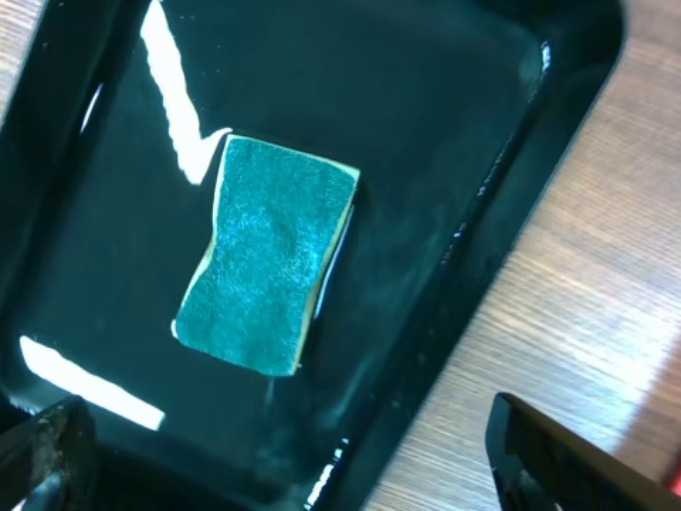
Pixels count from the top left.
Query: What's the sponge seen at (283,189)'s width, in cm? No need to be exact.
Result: 5 cm
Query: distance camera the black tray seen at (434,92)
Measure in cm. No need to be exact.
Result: 19 cm
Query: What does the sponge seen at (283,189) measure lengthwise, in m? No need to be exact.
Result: 0.09 m
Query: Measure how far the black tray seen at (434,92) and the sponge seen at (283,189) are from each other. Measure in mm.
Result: 79 mm
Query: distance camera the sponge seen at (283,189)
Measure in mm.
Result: 174 mm
